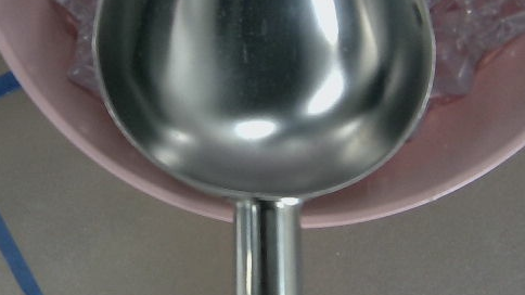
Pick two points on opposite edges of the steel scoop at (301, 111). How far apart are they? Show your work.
Physical size ~ 9.1 cm
Endpoints: (110, 111), (422, 111)
Size in pixels = 422 - 110 = 312 px
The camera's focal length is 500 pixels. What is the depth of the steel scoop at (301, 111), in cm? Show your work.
Distance = focal length * physical size / size in pixels = 500 * 9.1 / 312 = 14.6 cm
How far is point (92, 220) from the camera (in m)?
0.269
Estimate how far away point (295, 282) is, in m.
0.127
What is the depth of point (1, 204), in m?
0.272
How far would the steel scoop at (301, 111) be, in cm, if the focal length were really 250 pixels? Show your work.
Distance = focal length * physical size / size in pixels = 250 * 9.1 / 312 = 7.3 cm
